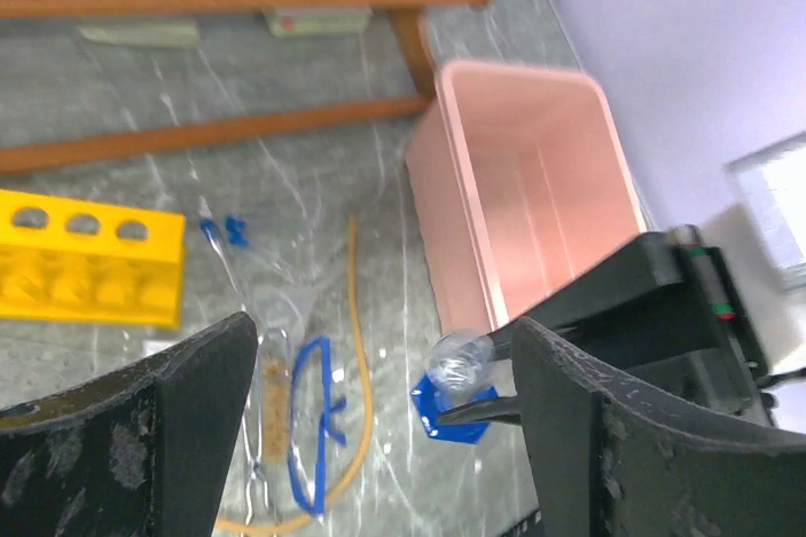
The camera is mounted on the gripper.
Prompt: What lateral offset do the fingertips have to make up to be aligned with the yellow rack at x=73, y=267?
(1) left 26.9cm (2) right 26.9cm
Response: (1) left 26.9cm

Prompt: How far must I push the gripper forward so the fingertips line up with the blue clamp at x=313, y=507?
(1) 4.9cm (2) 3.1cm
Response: (2) 3.1cm

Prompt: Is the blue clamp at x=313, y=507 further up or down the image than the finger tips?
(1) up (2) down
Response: (2) down

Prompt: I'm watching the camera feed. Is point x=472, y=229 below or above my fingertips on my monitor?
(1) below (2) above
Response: (2) above

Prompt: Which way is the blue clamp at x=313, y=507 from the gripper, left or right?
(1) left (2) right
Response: (1) left

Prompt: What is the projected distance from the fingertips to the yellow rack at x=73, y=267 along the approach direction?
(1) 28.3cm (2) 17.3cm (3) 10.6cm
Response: (2) 17.3cm

